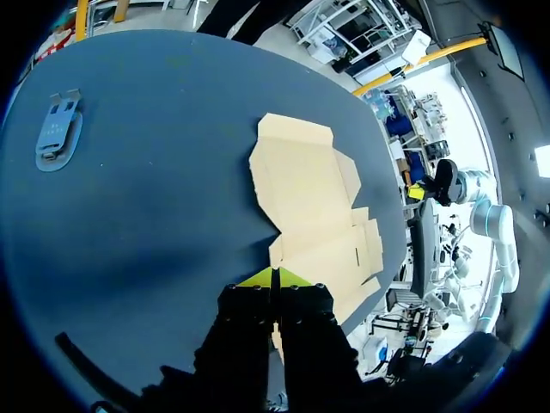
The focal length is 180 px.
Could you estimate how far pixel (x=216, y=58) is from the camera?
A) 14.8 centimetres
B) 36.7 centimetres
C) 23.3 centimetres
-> C)
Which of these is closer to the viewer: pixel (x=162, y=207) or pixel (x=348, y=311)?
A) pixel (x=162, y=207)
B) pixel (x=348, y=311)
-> A)
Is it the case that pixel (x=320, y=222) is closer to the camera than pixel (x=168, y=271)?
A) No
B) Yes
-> A)
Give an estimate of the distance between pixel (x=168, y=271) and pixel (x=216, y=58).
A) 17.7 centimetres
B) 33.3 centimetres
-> B)
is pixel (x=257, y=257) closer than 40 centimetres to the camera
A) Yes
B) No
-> A)
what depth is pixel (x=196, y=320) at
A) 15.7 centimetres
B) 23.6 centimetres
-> A)
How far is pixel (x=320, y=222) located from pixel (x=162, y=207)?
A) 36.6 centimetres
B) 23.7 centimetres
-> B)
